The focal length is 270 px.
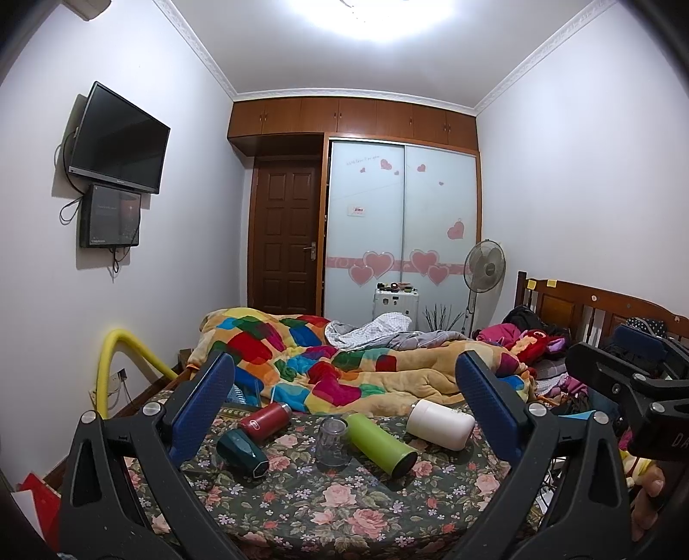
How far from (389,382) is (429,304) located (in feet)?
5.506

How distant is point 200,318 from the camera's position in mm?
2025

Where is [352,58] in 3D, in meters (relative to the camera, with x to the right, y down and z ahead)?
(0.059, -1.783, 1.611)

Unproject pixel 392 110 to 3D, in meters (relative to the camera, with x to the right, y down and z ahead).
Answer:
(0.465, -1.638, 2.205)

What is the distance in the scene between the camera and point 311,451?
44.6 cm

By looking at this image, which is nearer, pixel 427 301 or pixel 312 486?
pixel 312 486

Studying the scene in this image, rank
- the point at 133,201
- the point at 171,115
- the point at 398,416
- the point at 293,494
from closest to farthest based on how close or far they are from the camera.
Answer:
the point at 293,494 < the point at 398,416 < the point at 133,201 < the point at 171,115

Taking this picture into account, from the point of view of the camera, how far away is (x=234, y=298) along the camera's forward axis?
9.374ft

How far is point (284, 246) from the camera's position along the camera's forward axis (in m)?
2.988

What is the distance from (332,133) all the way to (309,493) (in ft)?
8.410

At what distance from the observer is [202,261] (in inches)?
80.99

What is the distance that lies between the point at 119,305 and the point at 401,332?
1.470 m

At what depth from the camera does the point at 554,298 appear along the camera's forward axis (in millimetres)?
1223

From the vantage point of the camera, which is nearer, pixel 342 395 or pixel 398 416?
pixel 398 416

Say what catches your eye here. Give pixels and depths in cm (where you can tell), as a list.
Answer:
- clear glass (330,443)
- headboard (594,306)
- floral-cloth table (327,508)
- fan (485,267): 186.7 cm
- red bottle (266,421): 47.1 cm
- colourful patchwork quilt (345,366): 100.3 cm

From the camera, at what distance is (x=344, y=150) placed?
90.70 inches

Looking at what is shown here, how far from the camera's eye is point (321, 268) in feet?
7.834

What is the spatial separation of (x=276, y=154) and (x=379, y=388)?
2869 millimetres
